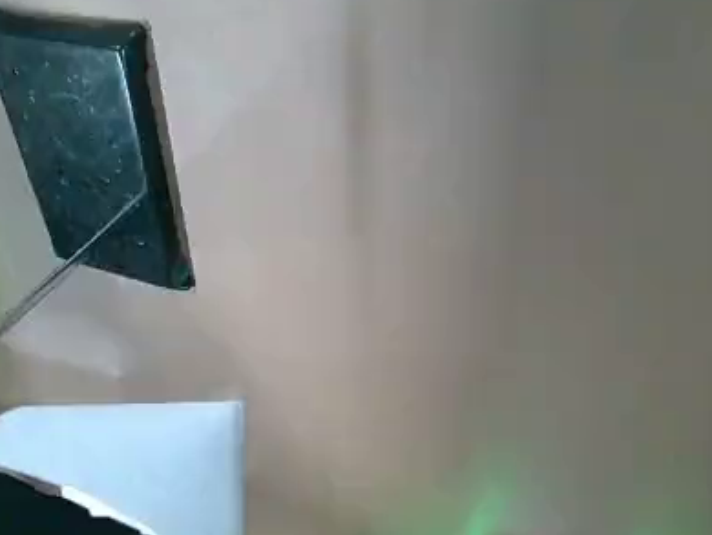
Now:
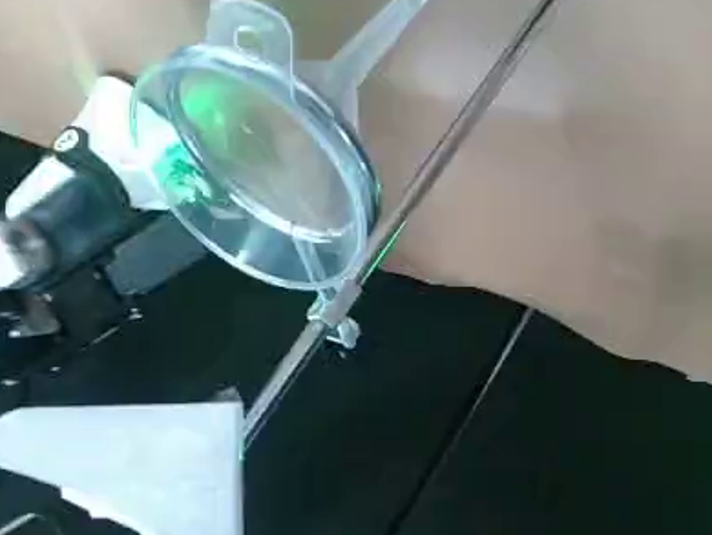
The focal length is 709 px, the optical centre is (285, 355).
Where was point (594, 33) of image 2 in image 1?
[122, 322]
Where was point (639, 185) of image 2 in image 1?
hidden
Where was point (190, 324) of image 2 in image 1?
out of view
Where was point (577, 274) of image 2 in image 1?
hidden
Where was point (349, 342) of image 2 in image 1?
out of view
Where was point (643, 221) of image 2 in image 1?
hidden
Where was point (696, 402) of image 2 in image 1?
out of view
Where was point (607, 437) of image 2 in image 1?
out of view
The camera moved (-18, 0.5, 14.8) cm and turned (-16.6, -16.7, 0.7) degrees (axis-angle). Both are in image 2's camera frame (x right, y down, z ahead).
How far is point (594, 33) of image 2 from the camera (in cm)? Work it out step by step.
Same point in image 1: (122, 322)
Lens distortion: small
Corrected for the turn = (122, 322) rotated by (16.6, 16.7, -0.7) degrees = (328, 110)
Parallax in x = 328 - 594 = -266 px
Pixels from centre = 328 - 285 = 43 px
Depth = (focal length * move right - pixels from centre * move ahead) / parallax = (709 * (-18) - 43 * 14.8) / (-266) = (-12762 - 636.4) / (-266) = -13398.4 / (-266) = 50.4 cm
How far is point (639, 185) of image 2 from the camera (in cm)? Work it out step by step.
Same point in image 1: hidden, so can't triangulate
Estimated depth ≈ 58.6 cm
